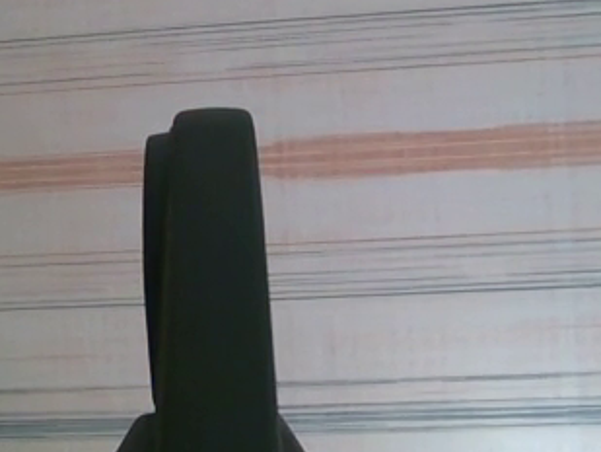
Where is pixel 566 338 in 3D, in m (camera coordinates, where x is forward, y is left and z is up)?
(0.680, -0.222, -0.093)

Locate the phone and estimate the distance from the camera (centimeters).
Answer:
[207, 365], 7.7 centimeters

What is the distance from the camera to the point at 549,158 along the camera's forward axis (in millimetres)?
670

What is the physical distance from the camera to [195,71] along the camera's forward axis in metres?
0.651

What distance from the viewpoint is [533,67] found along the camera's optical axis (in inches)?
26.13

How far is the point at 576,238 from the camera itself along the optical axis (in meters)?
0.675

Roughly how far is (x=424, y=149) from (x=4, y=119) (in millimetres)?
369

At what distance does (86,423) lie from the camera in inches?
26.26

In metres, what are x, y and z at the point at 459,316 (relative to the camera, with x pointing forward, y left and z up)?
(0.676, -0.133, -0.076)

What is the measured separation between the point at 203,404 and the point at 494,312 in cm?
62.8

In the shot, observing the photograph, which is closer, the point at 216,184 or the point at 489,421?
the point at 216,184

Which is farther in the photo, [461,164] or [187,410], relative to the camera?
[461,164]

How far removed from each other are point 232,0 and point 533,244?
33.0cm

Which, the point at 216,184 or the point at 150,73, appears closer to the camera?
the point at 216,184

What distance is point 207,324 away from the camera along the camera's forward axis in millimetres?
79

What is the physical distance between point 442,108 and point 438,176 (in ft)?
0.190

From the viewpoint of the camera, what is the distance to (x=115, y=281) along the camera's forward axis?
2.165 feet

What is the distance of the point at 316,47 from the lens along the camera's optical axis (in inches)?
25.76
